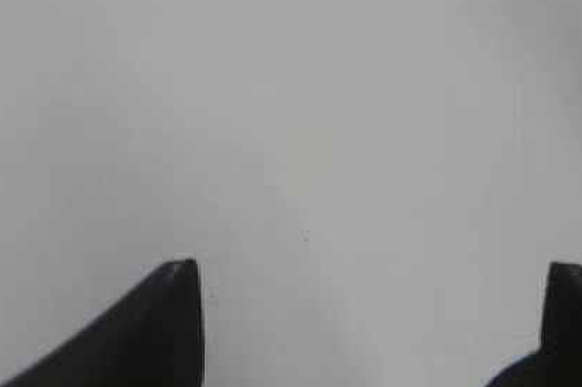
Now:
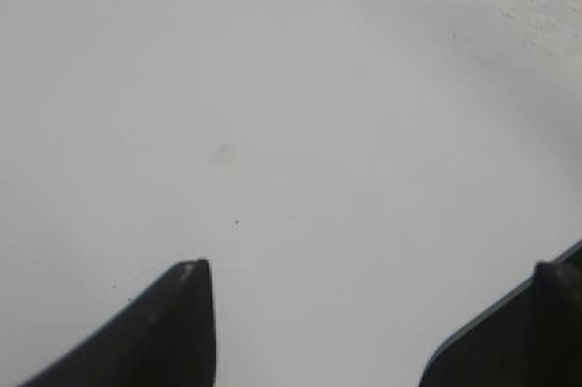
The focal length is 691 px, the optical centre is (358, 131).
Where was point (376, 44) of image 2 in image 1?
[472, 29]
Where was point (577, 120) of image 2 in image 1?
out of view
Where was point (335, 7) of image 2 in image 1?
out of view
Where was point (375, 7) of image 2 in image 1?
out of view
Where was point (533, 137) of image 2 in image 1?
out of view
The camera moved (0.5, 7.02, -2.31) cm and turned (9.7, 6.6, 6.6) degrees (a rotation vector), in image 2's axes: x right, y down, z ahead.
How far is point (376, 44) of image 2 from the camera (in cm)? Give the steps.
In image 1: (472, 29)
Lens distortion: small
With the camera's turn undone = (472, 29) rotated by (-9.7, -6.6, -6.6) degrees = (385, 139)
Disparity in y = 139 - 44 = 95 px
Pixels from centre = 139 - 131 = 8 px
Depth = (focal length * move down - pixels from centre * move ahead) / disparity = (691 * 7.02 - 8 * (-2.31)) / 95 = (4850.82 - (-18.48)) / 95 = 4869.3 / 95 = 51.3 cm
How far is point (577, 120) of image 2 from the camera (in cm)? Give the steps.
In image 1: out of view, so can't triangulate
Estimated depth ≈ 46.5 cm
